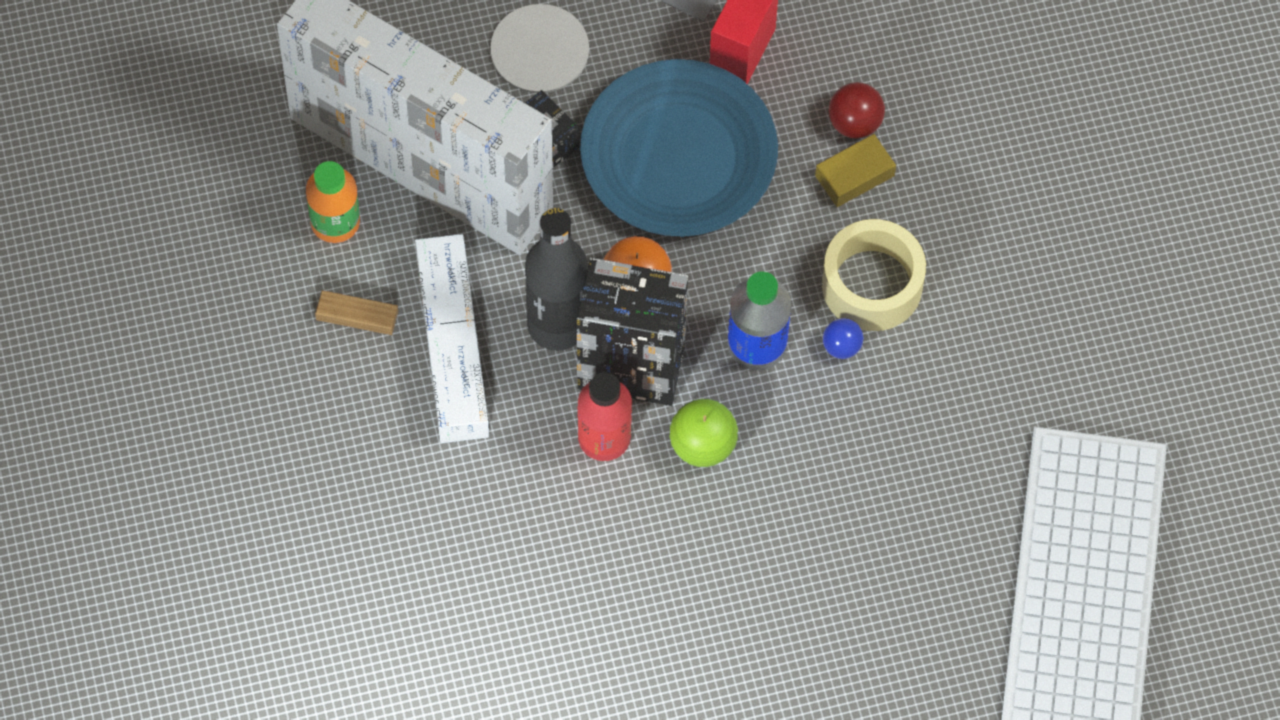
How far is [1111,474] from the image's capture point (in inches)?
160.68

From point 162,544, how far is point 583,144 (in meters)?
0.585

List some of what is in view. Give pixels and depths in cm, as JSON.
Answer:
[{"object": "ball", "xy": [843, 338], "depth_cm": 411.3}, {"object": "box", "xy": [451, 338], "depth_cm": 410.6}]

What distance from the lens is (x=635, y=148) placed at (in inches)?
166.62

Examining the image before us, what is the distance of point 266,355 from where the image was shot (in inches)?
163.02

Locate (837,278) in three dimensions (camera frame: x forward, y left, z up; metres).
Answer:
(4.128, -0.194, 0.080)

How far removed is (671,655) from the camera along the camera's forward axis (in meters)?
4.019

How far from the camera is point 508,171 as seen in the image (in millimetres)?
4026

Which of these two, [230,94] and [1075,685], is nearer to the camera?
[1075,685]

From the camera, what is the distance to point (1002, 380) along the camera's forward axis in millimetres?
4139

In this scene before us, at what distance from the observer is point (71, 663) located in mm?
4010

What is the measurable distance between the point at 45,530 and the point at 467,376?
434mm

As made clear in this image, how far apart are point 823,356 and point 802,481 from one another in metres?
0.135

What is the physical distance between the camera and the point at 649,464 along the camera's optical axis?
13.447 ft

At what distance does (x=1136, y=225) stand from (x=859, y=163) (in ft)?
0.934

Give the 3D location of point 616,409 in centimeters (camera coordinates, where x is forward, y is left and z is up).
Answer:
(401.2, 2.2, -4.7)
